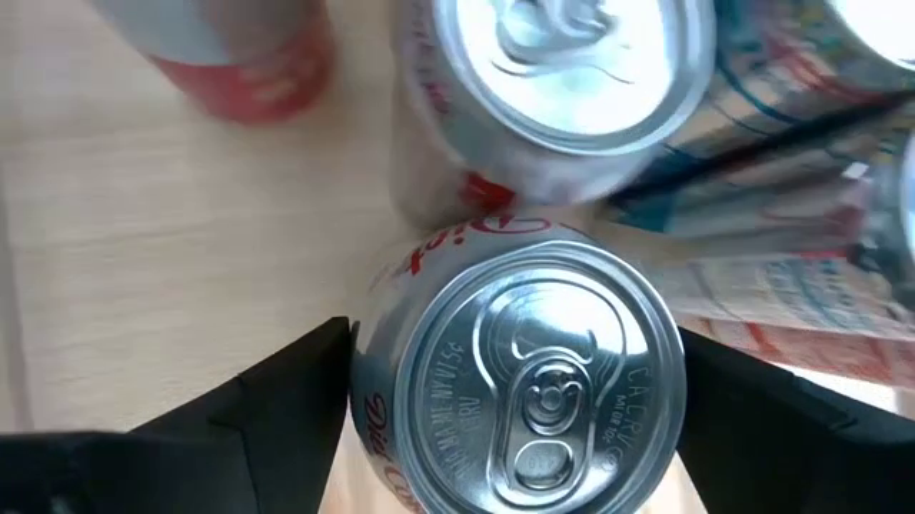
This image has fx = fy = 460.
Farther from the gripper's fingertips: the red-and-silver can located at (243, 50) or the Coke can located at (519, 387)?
red-and-silver can
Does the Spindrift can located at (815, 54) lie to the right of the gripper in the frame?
Yep.
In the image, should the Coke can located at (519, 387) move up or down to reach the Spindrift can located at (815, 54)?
up
